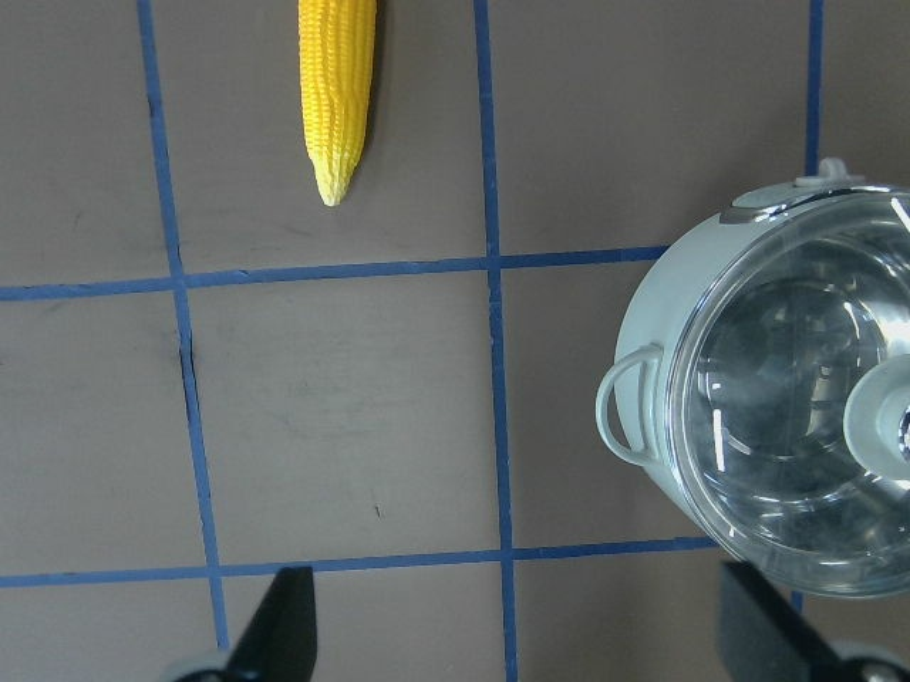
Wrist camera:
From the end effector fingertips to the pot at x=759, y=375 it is 37.0 centimetres.
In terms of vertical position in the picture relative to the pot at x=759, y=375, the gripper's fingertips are further down.
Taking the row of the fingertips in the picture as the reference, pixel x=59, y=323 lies above it.
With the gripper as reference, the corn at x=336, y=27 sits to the left.
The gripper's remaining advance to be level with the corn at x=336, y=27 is 29.6 centimetres.
